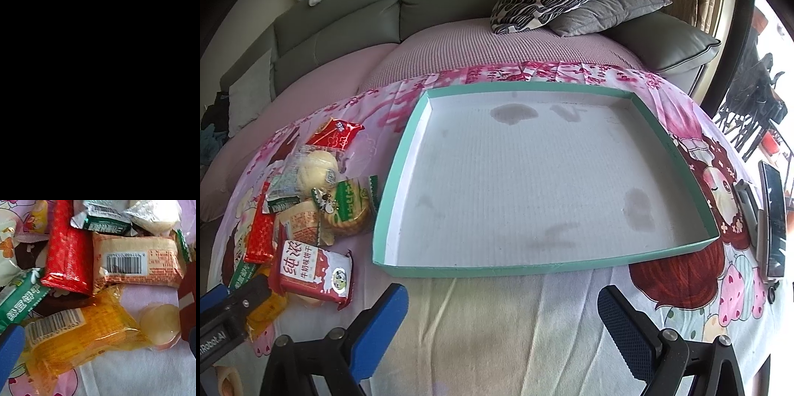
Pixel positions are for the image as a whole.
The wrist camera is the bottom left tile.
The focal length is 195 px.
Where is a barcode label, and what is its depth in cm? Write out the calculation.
Location: (138, 258)
Edges: (102, 263), (147, 263)
Apparent span = 147 - 102 = 45 px
Actual span ≈ 4.1 cm
Distance from the camera = focal length · actual span / apparent span = 195 · 4.1 / 45 = 17.8 cm
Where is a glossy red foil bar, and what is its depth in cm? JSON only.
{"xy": [67, 248], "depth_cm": 18.1}
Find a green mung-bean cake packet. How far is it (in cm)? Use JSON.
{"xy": [18, 299], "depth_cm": 15.1}
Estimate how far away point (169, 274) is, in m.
0.177
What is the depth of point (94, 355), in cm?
15.0
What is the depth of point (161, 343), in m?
0.151
